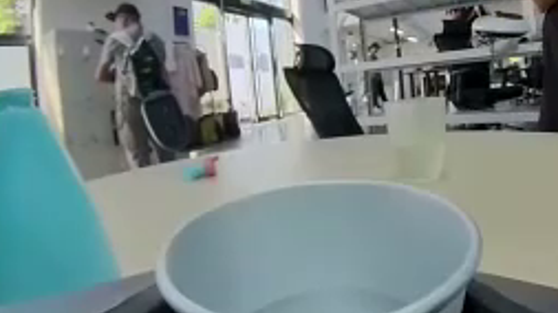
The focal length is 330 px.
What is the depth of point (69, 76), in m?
3.07
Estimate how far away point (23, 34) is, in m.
3.13
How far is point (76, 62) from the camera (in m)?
3.13
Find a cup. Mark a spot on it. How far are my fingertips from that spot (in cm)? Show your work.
Where the fingertips would meet: pixel (298, 267), depth: about 10.7 cm
Cup: pixel (411, 120), depth: about 39.2 cm
Forward = object depth - fingertip depth = 39.2 - 10.7 = 28.5 cm
Right of the fingertips: about 11.8 cm
Down from the fingertips: about -4.3 cm
Total distance = sqrt(forward^2 + right^2 + down^2) = sqrt(28.5^2 + 11.8^2 + (-4.3)^2) = 31.1 cm
